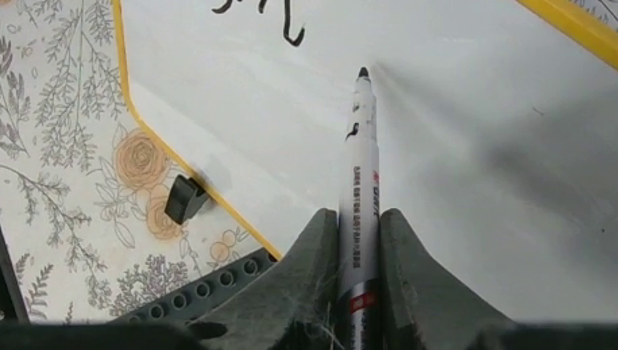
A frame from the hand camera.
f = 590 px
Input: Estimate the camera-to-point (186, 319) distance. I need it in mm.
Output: 348 mm
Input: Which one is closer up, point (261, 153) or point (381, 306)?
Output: point (381, 306)
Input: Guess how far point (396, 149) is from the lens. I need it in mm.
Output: 194 mm
